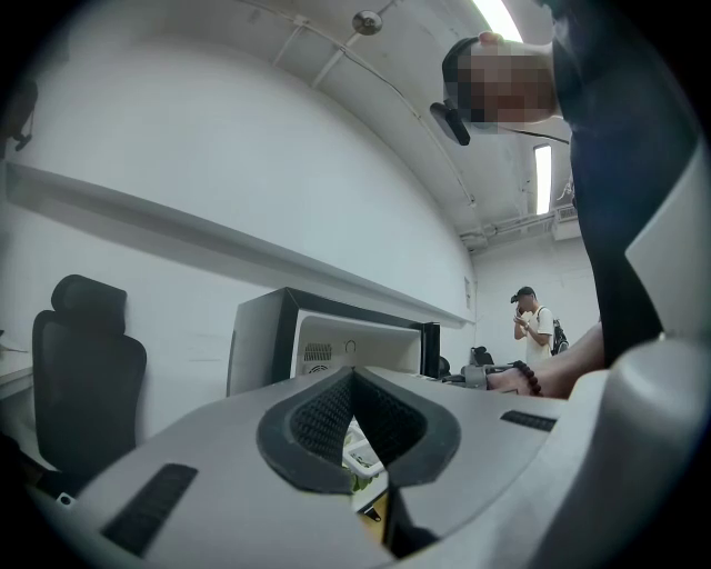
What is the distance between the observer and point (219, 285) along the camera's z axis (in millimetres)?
575

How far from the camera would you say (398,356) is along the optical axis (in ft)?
1.524

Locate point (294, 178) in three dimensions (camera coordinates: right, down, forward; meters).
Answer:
(-0.304, -0.549, 0.762)

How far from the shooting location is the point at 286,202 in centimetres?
71.5

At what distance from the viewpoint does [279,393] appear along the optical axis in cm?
6.7

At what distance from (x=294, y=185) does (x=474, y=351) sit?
11.052 feet

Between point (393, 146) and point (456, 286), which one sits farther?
point (456, 286)

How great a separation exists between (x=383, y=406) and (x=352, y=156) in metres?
1.460

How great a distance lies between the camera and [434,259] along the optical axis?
1.731 metres

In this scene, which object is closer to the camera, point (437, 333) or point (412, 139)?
point (437, 333)

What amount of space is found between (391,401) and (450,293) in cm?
217.3

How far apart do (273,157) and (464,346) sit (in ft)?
10.290

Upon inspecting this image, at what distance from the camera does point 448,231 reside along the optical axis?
90.23 inches

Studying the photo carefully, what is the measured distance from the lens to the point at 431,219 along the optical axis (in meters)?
1.895

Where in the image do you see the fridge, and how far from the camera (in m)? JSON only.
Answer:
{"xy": [333, 339], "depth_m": 0.461}

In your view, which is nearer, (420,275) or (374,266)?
(374,266)

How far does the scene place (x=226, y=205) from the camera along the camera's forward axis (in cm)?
53.4

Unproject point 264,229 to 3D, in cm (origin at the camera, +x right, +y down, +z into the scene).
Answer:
(-37.1, -22.9, 63.7)
